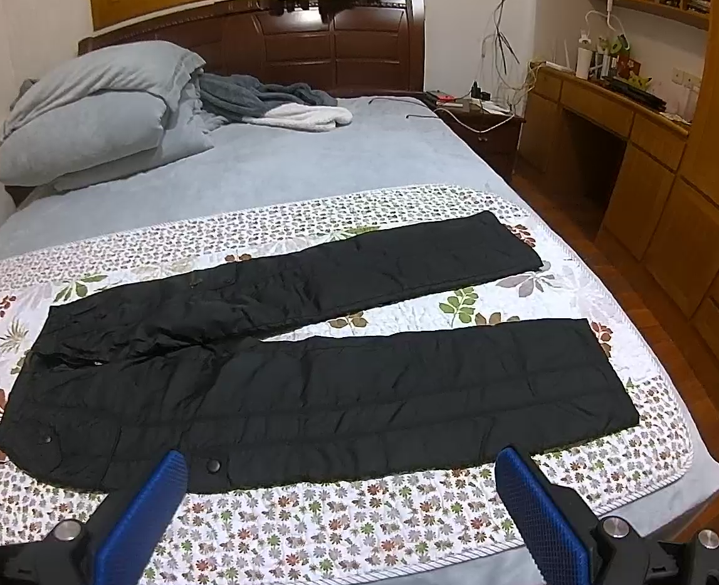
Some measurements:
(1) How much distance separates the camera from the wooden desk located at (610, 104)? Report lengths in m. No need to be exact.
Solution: 1.41 meters.
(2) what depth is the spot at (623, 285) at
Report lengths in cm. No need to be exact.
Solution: 150 centimeters.
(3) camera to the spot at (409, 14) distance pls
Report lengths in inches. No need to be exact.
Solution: 64 inches.
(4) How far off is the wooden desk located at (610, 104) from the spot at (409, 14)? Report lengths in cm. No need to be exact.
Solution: 109 centimeters.
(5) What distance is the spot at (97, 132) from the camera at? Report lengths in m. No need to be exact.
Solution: 0.96 meters.
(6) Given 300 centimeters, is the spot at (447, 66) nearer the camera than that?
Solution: Yes.
